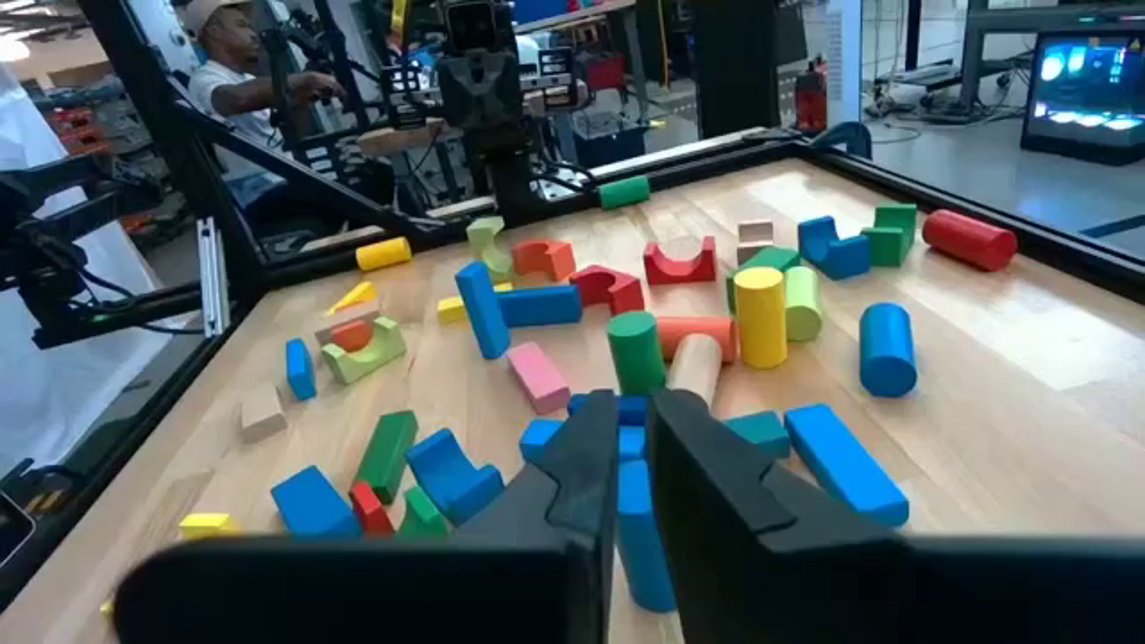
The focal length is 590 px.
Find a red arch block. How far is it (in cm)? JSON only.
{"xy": [539, 253], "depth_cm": 57.6}
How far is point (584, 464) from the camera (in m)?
0.074
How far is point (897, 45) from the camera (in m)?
3.880
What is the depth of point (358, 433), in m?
0.400
